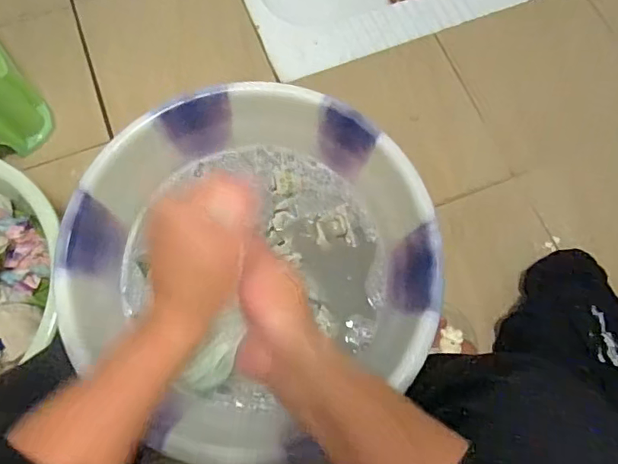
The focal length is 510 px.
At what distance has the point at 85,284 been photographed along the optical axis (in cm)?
62.6

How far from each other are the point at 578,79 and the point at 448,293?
18.21 inches

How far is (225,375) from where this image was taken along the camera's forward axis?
0.337m

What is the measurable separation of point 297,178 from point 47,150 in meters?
0.415

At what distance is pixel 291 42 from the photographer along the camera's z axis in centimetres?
86.3

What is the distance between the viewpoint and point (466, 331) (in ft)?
2.475

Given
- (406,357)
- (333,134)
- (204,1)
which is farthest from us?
(204,1)

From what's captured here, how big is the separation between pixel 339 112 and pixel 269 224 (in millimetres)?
196

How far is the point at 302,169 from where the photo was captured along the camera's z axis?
0.758 m

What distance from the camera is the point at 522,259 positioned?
785mm

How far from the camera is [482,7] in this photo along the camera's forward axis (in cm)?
91.9

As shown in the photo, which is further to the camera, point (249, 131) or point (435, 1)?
point (435, 1)

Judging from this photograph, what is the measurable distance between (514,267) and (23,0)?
93.8cm

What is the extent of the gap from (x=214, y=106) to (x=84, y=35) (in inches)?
13.76

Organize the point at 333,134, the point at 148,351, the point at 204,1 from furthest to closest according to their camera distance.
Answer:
1. the point at 204,1
2. the point at 333,134
3. the point at 148,351

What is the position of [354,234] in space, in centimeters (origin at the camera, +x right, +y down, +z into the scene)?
(6.4, 0.2, 74.4)

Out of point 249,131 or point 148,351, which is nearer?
point 148,351

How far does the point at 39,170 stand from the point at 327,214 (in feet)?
1.549

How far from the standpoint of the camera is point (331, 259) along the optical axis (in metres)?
0.739

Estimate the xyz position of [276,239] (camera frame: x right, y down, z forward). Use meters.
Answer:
(-0.049, 0.009, 0.745)

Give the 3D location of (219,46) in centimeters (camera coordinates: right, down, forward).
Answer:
(-15.7, -32.5, 85.2)

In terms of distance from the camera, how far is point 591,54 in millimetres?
898
